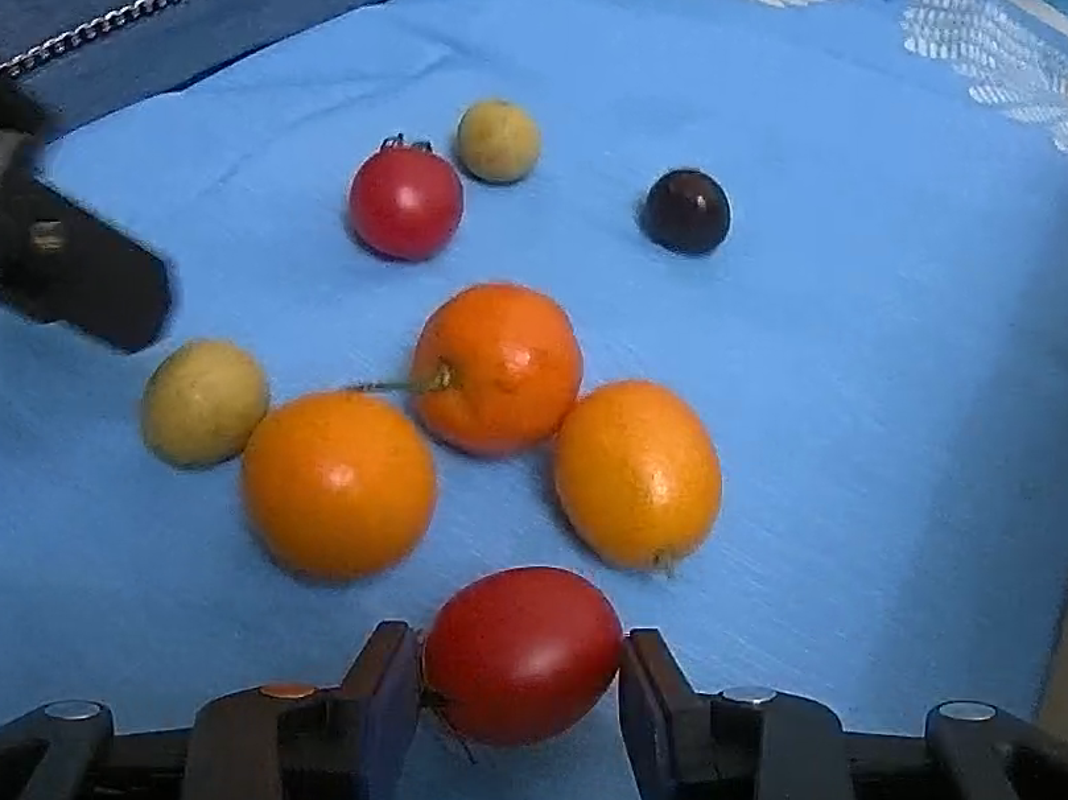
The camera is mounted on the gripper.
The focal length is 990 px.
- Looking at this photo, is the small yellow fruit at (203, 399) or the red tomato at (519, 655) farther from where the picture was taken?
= small yellow fruit
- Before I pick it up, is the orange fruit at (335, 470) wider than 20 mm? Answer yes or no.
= yes
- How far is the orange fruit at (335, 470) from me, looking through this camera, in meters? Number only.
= 0.183
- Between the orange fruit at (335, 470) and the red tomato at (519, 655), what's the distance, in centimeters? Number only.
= 6.6
